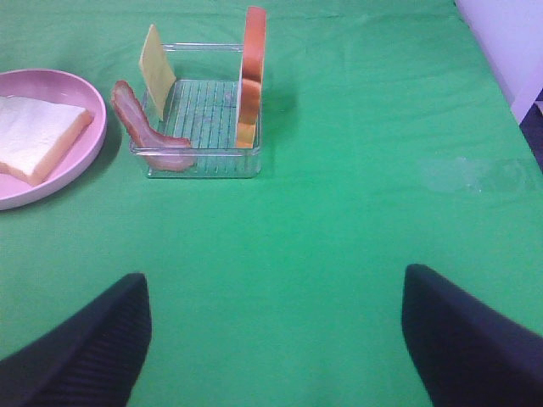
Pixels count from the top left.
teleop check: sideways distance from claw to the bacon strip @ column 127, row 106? The off-center distance of the bacon strip @ column 127, row 106 from the gripper centerline is 0.136 metres left.
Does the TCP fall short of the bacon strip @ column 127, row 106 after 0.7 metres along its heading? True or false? False
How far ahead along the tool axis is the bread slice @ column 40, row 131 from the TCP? To be level with the bread slice @ column 40, row 131, the gripper must still advance 0.359 metres.
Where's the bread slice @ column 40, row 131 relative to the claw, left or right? Measured against the claw, the bread slice @ column 40, row 131 lies left.
